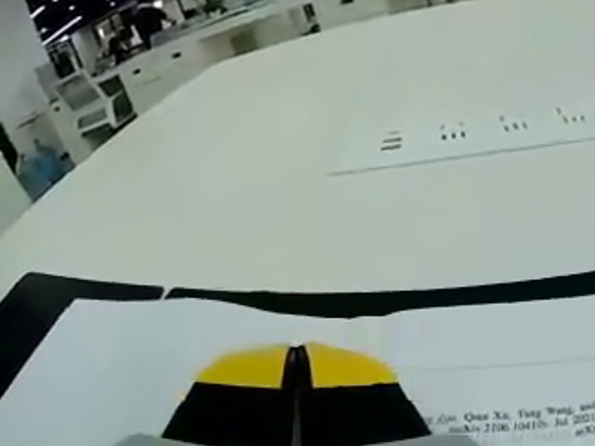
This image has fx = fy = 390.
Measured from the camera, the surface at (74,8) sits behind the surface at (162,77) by 213.6 cm.
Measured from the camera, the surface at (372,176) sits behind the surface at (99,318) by 3.1 cm.
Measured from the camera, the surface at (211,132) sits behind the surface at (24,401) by 25.4 cm.
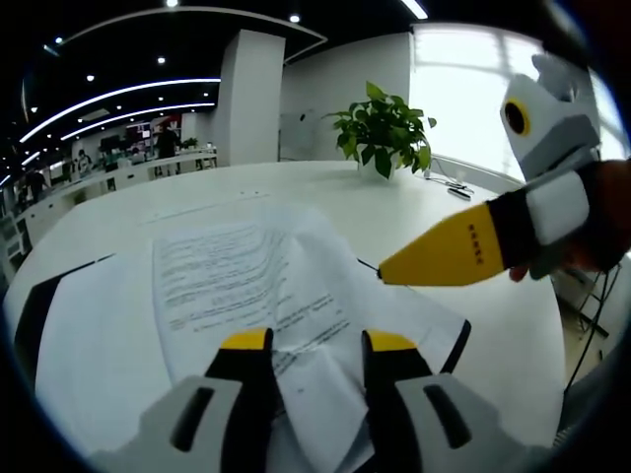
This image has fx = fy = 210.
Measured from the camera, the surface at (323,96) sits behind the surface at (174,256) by 244.1 cm.
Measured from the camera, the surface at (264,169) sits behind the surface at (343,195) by 30.8 cm.
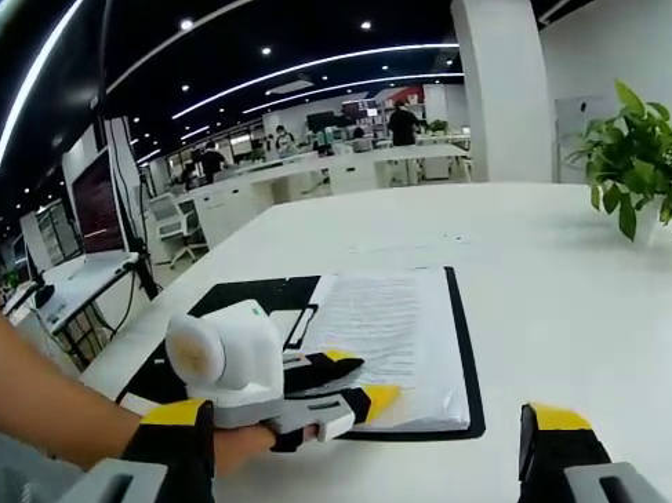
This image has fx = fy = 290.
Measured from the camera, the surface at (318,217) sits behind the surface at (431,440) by 73.2 cm.
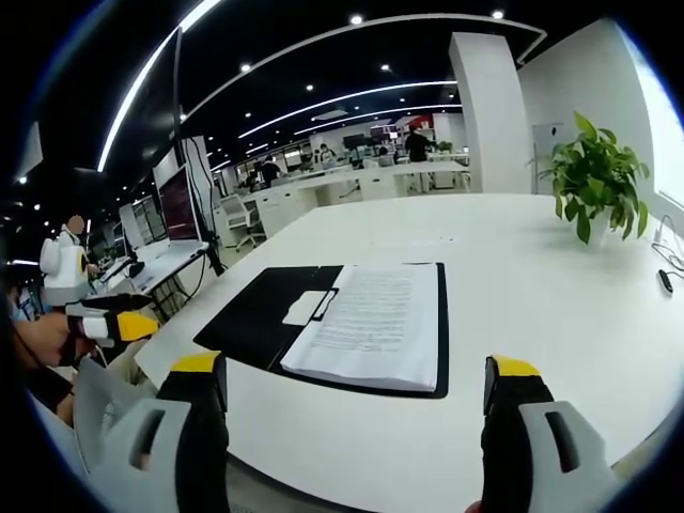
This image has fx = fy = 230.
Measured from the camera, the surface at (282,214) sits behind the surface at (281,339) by 241.3 cm.
